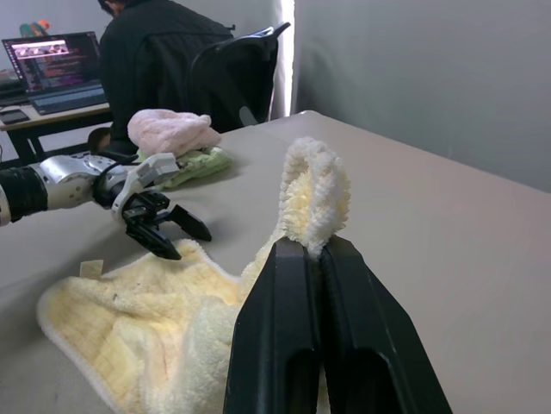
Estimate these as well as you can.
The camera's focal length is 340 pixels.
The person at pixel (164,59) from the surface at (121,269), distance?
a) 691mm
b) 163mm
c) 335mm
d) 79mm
a)
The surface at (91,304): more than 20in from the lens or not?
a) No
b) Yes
a)
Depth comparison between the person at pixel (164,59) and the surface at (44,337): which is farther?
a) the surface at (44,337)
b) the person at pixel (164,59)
b)
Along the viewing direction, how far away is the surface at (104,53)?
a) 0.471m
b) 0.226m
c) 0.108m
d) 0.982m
d)
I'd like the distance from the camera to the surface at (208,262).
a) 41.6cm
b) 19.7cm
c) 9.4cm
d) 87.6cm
a)
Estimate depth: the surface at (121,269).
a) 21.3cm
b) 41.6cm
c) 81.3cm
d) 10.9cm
b)
